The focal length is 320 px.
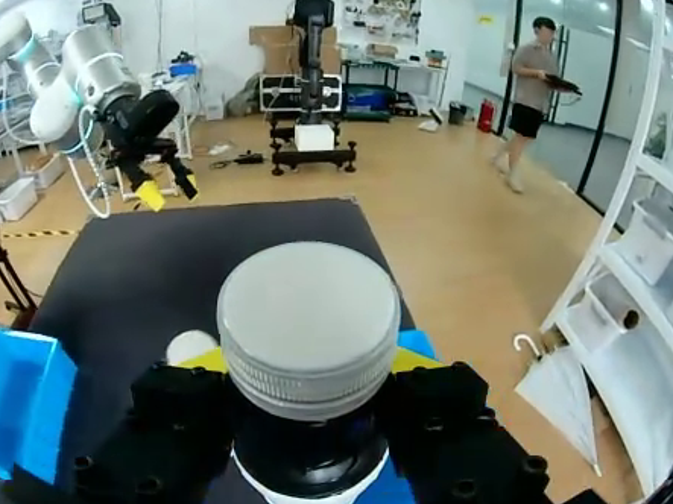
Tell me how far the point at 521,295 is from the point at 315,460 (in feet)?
6.09

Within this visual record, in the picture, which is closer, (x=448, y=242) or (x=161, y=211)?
(x=161, y=211)

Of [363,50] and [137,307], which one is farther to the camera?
[363,50]

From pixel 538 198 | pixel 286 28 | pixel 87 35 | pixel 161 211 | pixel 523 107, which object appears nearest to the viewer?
pixel 87 35

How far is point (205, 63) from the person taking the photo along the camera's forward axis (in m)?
3.30

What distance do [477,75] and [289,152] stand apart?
3.34 meters

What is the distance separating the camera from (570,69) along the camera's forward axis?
92.01 inches

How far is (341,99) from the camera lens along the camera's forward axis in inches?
135.24

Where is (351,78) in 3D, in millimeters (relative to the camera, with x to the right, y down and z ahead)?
(210, -2199, 3655)

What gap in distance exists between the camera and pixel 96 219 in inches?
24.89

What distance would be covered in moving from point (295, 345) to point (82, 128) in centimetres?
55.3

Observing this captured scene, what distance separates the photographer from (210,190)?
2.26 m

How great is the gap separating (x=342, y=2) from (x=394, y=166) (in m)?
2.51

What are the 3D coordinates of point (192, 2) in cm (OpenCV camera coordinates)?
(-175.8, -304.1, 275.1)

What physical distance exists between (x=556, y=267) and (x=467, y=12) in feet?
13.05

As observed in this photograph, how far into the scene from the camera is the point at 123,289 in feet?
1.60

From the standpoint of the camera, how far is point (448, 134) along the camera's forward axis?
3533 millimetres

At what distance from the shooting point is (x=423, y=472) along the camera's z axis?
2.34 inches

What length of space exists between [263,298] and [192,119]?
13.494ft

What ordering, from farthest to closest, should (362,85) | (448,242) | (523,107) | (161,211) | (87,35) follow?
(362,85) → (523,107) → (448,242) → (161,211) → (87,35)

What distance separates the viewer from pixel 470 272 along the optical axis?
174.4 cm

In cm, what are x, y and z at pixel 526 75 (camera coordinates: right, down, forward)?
(155.6, -138.4, 196.7)

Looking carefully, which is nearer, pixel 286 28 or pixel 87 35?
pixel 87 35
